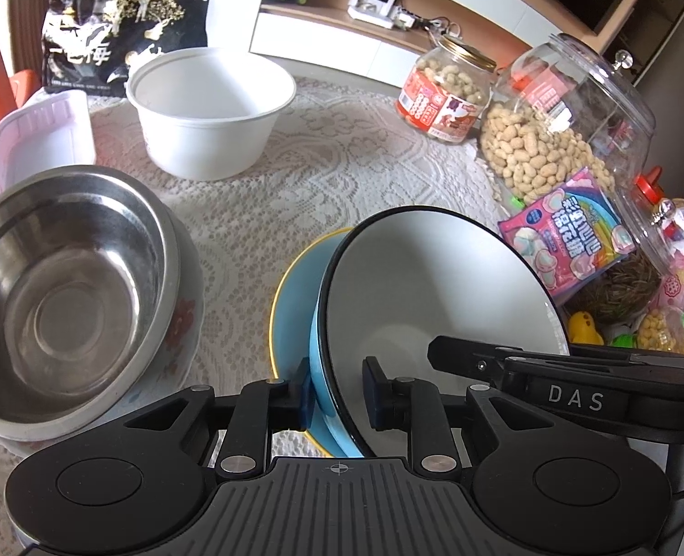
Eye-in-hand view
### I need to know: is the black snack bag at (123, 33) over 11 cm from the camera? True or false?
True.

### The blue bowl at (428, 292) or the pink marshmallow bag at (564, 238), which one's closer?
The blue bowl is closer.

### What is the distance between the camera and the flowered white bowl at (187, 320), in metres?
It's about 0.161 m away.

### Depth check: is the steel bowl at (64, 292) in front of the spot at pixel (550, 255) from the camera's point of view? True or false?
True.

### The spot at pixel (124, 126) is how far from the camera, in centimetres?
Looks like 28.4 cm.

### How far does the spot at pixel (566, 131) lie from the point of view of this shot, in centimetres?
Approximately 37.0 cm.

